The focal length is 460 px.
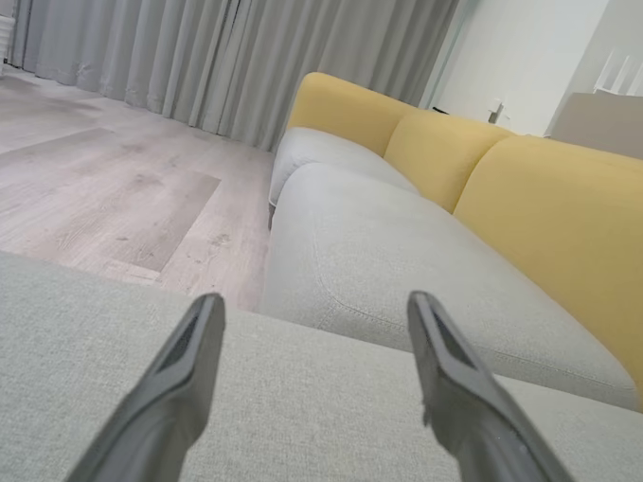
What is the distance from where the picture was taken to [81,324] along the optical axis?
30.9 cm

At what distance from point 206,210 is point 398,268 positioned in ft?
4.03

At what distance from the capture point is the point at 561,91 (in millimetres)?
1812

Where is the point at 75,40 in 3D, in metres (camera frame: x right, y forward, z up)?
(-1.743, 3.285, 1.423)

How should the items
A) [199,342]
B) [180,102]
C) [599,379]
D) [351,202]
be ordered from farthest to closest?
[180,102] > [351,202] > [599,379] > [199,342]

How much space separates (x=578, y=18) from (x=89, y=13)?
10.040 ft

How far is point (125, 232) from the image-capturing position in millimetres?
1367

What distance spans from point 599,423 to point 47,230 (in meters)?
1.28

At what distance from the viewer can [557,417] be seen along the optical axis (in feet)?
1.34

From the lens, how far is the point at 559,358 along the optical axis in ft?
2.16

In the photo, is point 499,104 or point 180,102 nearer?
point 499,104

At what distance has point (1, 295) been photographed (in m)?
0.31

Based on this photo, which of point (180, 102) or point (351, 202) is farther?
point (180, 102)

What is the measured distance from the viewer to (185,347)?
86mm

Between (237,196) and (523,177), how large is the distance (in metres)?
1.25

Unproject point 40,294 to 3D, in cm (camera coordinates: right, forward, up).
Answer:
(-20.7, 33.1, -4.0)

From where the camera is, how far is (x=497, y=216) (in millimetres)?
1383

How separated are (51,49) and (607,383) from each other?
3.84 metres

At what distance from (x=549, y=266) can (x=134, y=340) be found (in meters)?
1.00

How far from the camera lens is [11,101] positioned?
2351 mm

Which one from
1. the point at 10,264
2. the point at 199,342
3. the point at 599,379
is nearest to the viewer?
the point at 199,342

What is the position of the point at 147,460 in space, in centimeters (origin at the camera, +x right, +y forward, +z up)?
(-2.5, 6.3, -3.1)

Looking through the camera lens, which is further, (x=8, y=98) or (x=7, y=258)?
(x=8, y=98)
